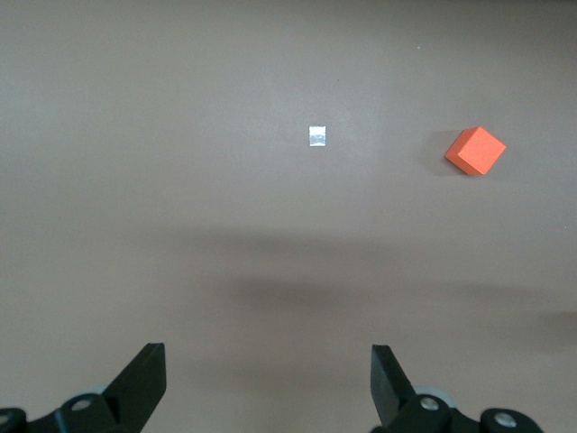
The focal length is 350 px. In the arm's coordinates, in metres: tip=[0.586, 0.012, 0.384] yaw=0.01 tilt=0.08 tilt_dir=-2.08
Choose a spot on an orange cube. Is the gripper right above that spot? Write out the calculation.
Orange cube: pixel (475, 149)
Going straight down, the gripper lands at: (295, 220)
Gap right in the image ≈ 0.252 m
Gap up in the image ≈ 0.102 m
Image right, in the arm's axes = (cos(yaw), sin(yaw)) = (cos(0.01), sin(0.01)) = (1.000, 0.010)
Image up, in the arm's axes = (-sin(yaw), cos(yaw)) = (-0.010, 1.000)
Move = gap right · image right + gap up · image up = 0.252 · (1.000, 0.010) + 0.102 · (-0.010, 1.000) = (0.251, 0.105) m
New position = tip + move = (0.586, 0.012) + (0.251, 0.105) = (0.837, 0.117) m
Distance to move = √(0.251² + 0.105²) = 0.272 m
Lined up (within 0.02 m)? 0.272 ≥ 0.02, so no
